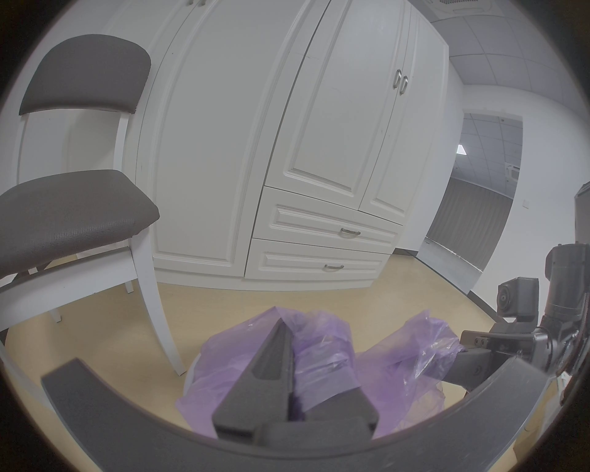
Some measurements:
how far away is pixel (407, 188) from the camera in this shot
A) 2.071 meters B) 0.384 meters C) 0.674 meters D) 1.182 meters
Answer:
C
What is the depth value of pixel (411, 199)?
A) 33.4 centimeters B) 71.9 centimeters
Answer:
B
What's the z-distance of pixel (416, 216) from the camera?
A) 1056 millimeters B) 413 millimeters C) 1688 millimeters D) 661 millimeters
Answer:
C
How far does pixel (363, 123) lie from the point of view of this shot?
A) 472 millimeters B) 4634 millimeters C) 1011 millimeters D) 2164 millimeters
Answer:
A
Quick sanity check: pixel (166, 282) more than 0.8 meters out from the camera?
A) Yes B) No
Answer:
B
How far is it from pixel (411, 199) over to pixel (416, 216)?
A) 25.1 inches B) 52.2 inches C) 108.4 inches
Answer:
B
